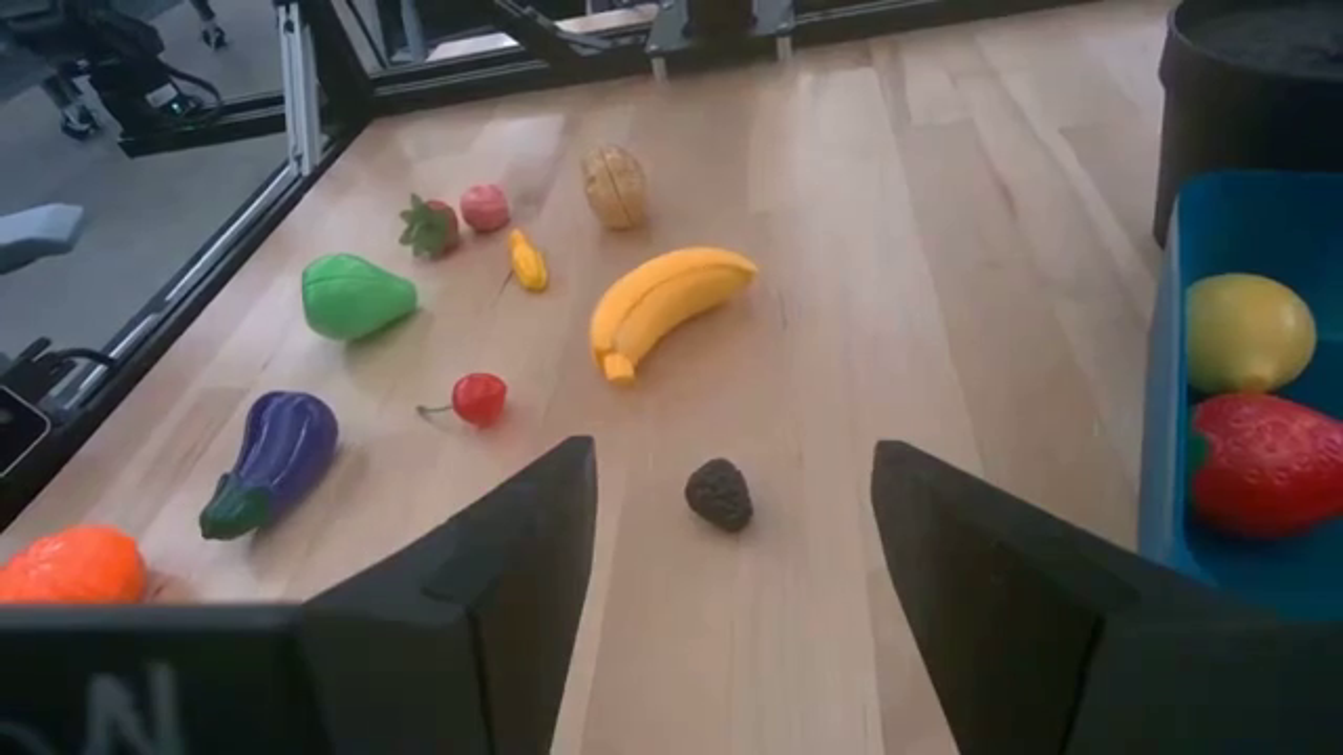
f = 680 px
**Question:** To switch this shot from landscape to portrait, suppose you rotate it a quarter turn to the right, clockwise. Would the red strawberry located at 1266,483 then sit above or below the small dark berry located at 716,485?
**Answer:** below

**Question:** Suppose someone exchanges the positions of the red strawberry located at 1266,483 and the small dark berry located at 716,485; where would the small dark berry located at 716,485 sit relative to the red strawberry located at 1266,483 in the photo, left or right?
**Answer:** right

**Question:** If the photo were read like a map with north at the top, which of the yellow lemon-like fruit located at 1251,324 or the red strawberry located at 1266,483 would be further north?
**Answer:** the yellow lemon-like fruit

